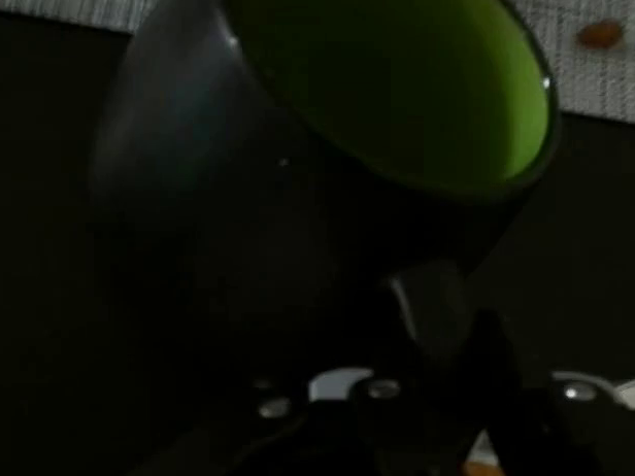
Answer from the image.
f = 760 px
[request] Nearer to camera: the spot at (623,405), or the spot at (26,315)?
[reply] spot at (623,405)
[request] The spot at (565,342) is how far from the camera, in meters?
[reply] 0.278
[request] So how far away from us is the spot at (532,222) in this picture, in meters?
[reply] 0.286
[request] Camera-to-spot at (118,348) range, in meters?
[reply] 0.253
[request] How far does the camera sit from the spot at (20,209), in meters?
[reply] 0.258
[request] what is distance between the spot at (20,209) and the spot at (118,348)
Answer in meters.
[reply] 0.059
[request] How far is the spot at (26,315) from the spot at (623,405), in meters?
[reply] 0.195
[request] Measure the straight-line distance from the spot at (574,311) to the spot at (565,342). Answer in meters.
[reply] 0.012
